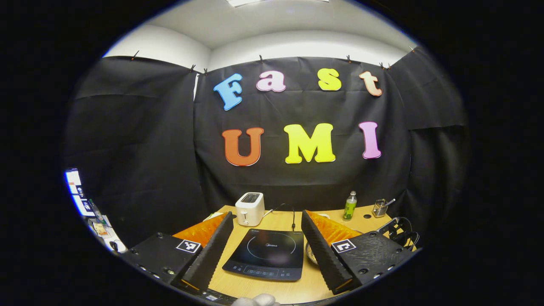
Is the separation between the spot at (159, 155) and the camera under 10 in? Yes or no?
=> No
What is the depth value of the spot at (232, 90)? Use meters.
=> 0.952
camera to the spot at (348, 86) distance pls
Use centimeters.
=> 78.7
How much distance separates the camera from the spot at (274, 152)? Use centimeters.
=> 91.0
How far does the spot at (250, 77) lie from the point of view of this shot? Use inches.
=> 36.1
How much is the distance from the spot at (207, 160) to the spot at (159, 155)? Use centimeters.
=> 38.8
